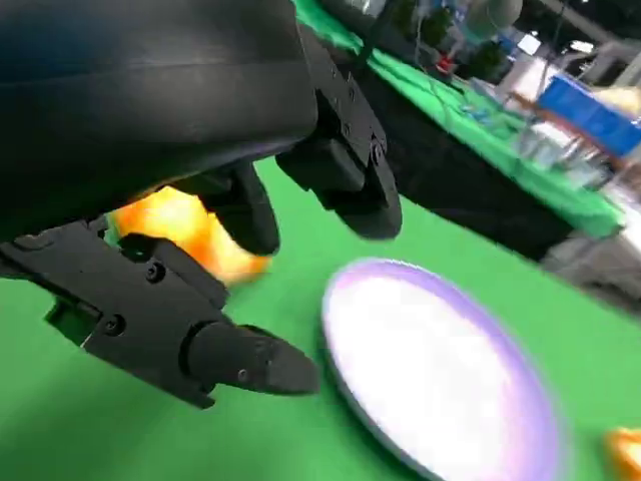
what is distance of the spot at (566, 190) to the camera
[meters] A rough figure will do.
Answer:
Roughly 0.83 meters from the viewpoint.
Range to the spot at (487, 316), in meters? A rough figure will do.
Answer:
0.36 meters.
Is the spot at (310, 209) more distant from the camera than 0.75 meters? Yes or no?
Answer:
No.
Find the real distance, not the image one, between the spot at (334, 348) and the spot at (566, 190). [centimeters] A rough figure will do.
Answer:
Around 79 centimeters.
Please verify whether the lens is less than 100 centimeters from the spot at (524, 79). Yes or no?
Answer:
No.
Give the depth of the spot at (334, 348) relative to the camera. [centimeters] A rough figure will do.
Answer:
Roughly 24 centimeters.
